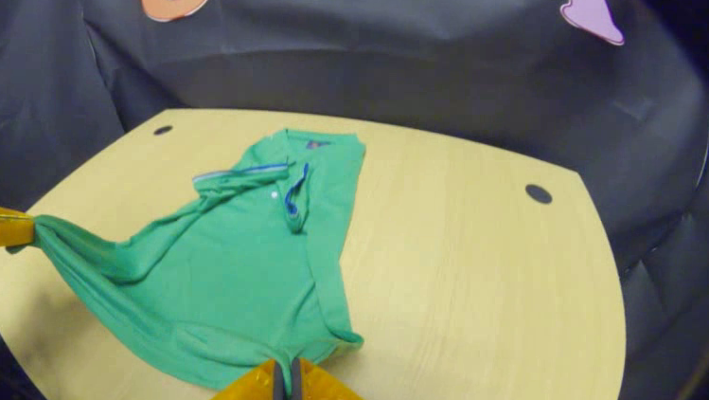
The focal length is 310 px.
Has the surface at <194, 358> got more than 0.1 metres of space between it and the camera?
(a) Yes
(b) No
a
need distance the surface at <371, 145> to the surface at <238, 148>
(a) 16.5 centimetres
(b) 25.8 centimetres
b
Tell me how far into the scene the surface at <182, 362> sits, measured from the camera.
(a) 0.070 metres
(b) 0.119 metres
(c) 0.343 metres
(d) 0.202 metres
d
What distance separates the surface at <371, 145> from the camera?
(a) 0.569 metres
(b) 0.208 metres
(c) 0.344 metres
a
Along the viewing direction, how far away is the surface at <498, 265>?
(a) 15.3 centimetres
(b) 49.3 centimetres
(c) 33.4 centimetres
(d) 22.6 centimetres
c
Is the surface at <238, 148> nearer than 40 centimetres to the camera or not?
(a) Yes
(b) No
b
